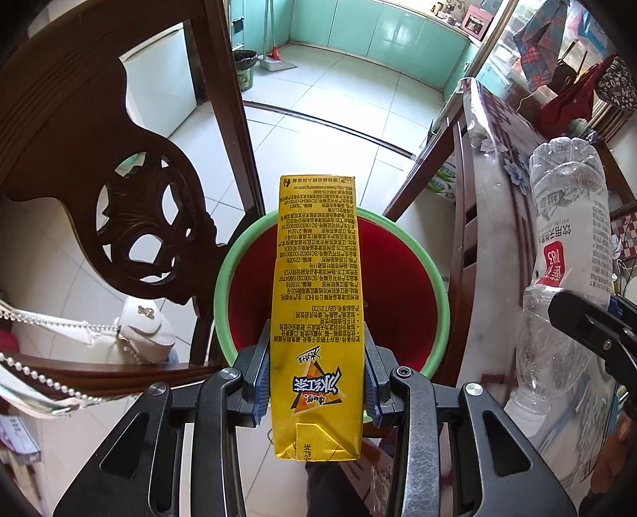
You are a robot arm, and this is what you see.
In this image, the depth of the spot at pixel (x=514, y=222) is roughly 8.5 inches.
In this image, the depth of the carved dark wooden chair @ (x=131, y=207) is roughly 7.0 inches.
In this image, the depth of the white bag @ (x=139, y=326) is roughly 9.6 inches.
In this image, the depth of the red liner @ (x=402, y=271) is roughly 11.6 inches.
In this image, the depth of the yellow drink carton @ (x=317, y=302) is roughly 3.7 inches.
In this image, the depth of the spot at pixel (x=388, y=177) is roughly 46.8 inches.
